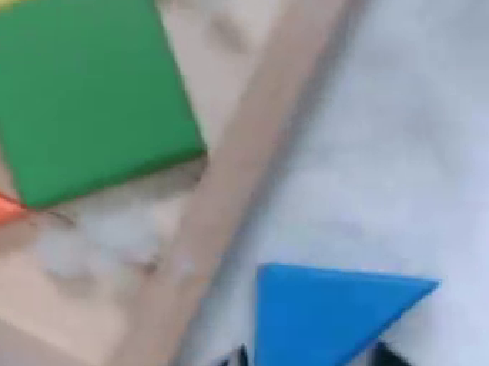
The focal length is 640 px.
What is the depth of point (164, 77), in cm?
11.8
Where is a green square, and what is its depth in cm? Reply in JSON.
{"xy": [80, 79], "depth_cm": 11.9}
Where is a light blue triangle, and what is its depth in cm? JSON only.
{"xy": [322, 322], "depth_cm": 11.3}
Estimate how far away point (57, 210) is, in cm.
12.6
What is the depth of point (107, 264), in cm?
12.8
